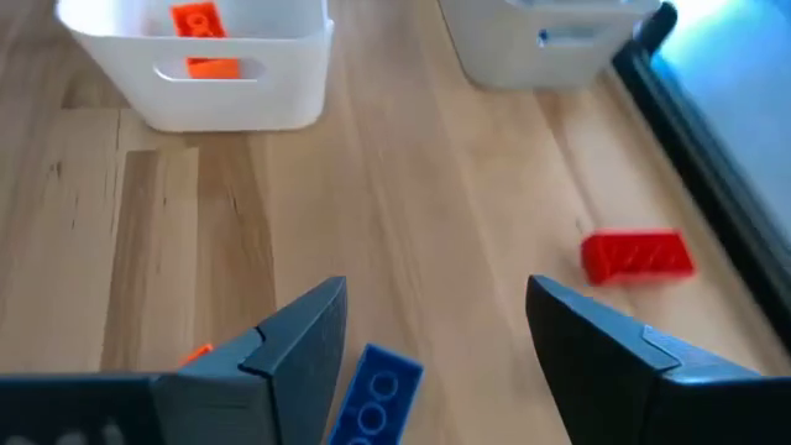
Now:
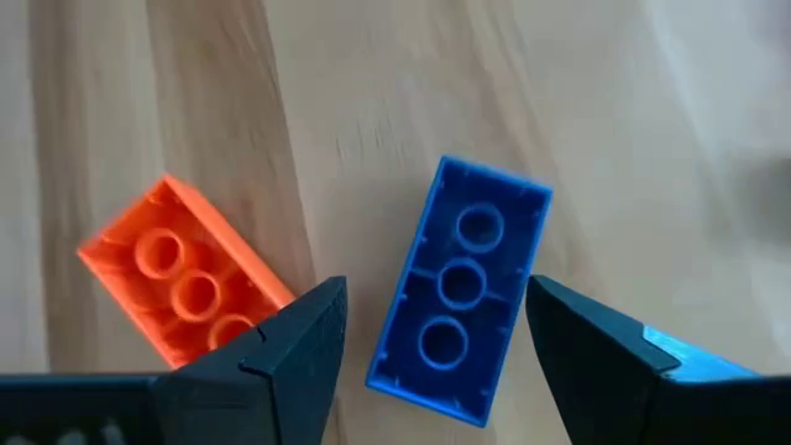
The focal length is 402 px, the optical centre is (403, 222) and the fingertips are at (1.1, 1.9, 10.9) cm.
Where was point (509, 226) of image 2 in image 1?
[400, 385]
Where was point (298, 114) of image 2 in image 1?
[284, 285]
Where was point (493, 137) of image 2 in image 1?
[398, 328]
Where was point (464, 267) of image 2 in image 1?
[373, 408]
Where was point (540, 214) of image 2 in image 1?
[417, 379]
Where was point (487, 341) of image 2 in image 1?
out of view
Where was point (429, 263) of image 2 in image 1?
[355, 404]
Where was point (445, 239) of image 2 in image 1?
[364, 391]
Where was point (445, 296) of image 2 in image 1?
[362, 425]
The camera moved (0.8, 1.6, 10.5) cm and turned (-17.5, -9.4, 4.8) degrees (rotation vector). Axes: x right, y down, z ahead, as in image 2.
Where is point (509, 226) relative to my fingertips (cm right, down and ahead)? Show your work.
In image 1: (400, 385)
Lens distortion: small
Corrected for the turn = (400, 385) rotated by (17.5, 9.4, -4.8) degrees = (473, 252)
Disparity in x = 473 - 509 = -36 px
Pixels from centre = 473 - 403 = 70 px
Depth = (focal length * move right - pixels from centre * move ahead) / disparity = (402 * 0.8 - 70 * 10.5) / (-36) = (321.6 - 735) / (-36) = -413.4 / (-36) = 11.5 cm
Right of the camera = (x - centre x) * depth / focal length = (509 - 403) * 11.5 / 402 = 3.0 cm
Down from the camera = (y - centre y) * depth / focal length = (226 - 222) * 11.5 / 402 = 0.1 cm
From the fingertips = (right, down, depth) - fingertips = (3.0, 0.1, 11.5) - (1.1, 1.9, 10.9) = (1.9, -1.8, 0.6) cm
Between the fingers? maybe
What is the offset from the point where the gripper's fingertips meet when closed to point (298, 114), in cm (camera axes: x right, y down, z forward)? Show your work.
In image 1: (284, 285)
Lens distortion: small
Corrected for the turn = (284, 285) rotated by (17.5, 9.4, -4.8) degrees = (354, 168)
Disparity in x = 354 - 298 = 56 px
Pixels from centre = 354 - 403 = -49 px
Depth = (focal length * move right - pixels from centre * move ahead) / disparity = (402 * 0.8 - (-49) * 10.5) / 56 = (321.6 - (-514.5)) / 56 = 836.1 / 56 = 14.9 cm
Right of the camera = (x - centre x) * depth / focal length = (298 - 403) * 14.9 / 402 = -3.9 cm
Down from the camera = (y - centre y) * depth / focal length = (114 - 222) * 14.9 / 402 = -4.0 cm
From the fingertips = (right, down, depth) - fingertips = (-3.9, -4.0, 14.9) - (1.1, 1.9, 10.9) = (-5.0, -5.9, 4.0) cm
Between the fingers? no
